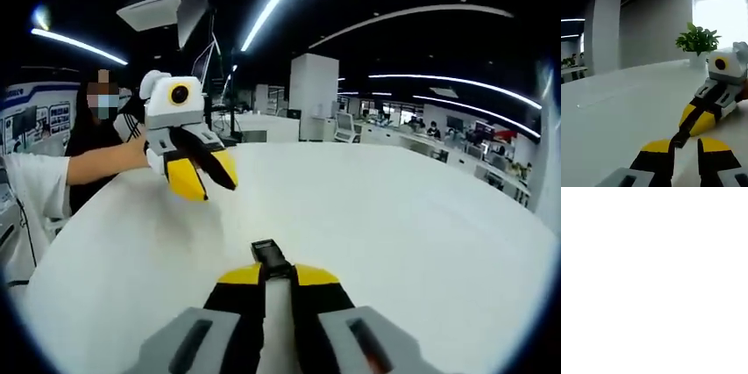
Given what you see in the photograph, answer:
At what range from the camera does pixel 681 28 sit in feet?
7.54

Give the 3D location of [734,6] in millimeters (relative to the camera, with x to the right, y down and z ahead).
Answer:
(1389, -1611, 1526)

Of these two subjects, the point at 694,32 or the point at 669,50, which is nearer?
the point at 694,32

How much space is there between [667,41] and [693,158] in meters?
2.78

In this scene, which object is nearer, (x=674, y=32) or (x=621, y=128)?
(x=621, y=128)

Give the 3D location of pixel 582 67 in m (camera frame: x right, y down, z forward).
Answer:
(-1.579, -0.488, 2.316)

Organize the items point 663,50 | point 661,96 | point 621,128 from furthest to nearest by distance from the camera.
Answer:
point 663,50, point 661,96, point 621,128

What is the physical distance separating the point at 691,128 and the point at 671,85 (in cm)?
30.6

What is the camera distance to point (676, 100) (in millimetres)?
344

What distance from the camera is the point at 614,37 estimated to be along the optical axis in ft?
8.57

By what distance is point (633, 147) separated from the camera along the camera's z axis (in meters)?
0.18

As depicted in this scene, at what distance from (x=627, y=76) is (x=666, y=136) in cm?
59.2

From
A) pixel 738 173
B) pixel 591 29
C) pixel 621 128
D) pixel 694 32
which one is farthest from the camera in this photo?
pixel 591 29

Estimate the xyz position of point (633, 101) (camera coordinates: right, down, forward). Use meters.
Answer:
(-0.061, 0.023, 0.359)

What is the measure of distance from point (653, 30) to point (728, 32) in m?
1.77

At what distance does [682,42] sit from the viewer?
94.2 cm

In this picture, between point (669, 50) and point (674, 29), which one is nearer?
point (674, 29)

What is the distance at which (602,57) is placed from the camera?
2.52 m

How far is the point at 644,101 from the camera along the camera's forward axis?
1.150 feet

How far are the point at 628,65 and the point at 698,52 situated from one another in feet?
10.43

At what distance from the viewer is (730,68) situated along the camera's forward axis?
0.19 meters

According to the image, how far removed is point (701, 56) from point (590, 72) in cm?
253.9

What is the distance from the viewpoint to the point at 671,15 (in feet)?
7.70
